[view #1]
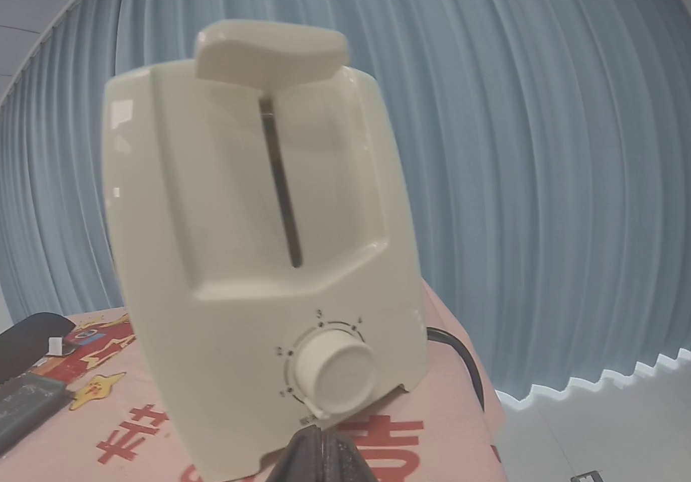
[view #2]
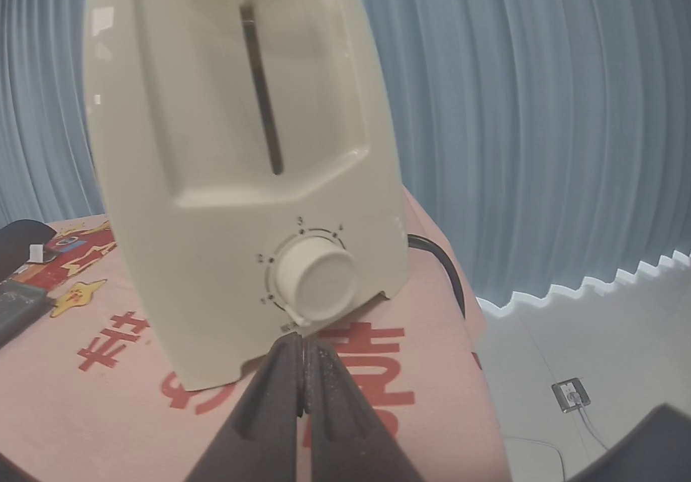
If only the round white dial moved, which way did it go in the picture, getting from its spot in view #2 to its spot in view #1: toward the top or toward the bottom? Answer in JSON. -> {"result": "toward the bottom"}
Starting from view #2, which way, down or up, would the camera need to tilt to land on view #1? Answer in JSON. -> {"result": "up"}
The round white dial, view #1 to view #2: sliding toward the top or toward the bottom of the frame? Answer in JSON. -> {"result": "toward the top"}
